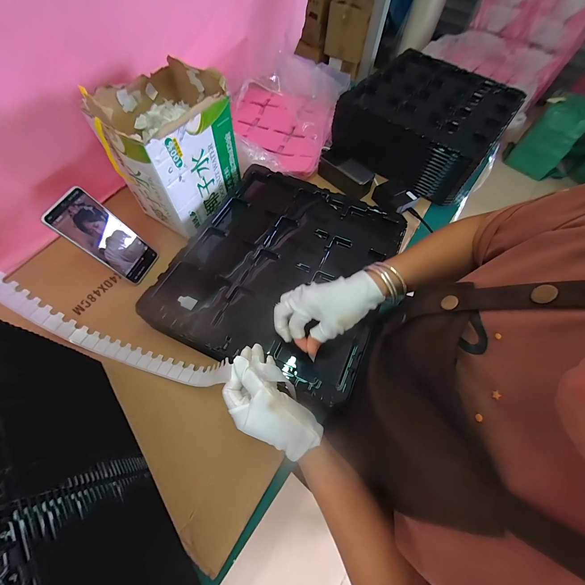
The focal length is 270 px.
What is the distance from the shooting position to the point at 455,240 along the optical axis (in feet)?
1.198

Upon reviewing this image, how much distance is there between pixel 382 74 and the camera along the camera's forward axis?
2.246ft

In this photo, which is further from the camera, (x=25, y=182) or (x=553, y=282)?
(x=25, y=182)

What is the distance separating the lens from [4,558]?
0.166 metres

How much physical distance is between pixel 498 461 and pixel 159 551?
1.144ft

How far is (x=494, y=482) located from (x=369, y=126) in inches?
25.89

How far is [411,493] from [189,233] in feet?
1.668

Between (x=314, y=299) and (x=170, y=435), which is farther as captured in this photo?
(x=170, y=435)

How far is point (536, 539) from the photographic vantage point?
0.559ft

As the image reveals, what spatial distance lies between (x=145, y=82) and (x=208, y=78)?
4.33 inches

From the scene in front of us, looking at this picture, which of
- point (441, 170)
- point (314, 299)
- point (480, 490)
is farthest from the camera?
point (441, 170)

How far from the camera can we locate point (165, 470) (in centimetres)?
37.7

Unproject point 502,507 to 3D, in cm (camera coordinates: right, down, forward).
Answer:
(14.7, 15.0, 18.8)

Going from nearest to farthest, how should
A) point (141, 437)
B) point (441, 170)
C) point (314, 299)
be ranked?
point (314, 299) → point (141, 437) → point (441, 170)

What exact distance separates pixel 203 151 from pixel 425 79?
2.143 feet

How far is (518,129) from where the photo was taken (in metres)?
1.853

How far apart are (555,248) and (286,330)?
0.282m

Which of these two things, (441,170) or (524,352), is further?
(441,170)

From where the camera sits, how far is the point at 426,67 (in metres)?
0.739

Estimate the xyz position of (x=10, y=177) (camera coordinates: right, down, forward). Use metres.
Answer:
(-0.467, -0.190, 0.446)

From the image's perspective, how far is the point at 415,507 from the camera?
0.794 ft

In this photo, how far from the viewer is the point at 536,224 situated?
26.9 centimetres

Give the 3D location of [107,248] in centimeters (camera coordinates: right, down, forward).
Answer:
(-31.4, -7.6, 45.8)
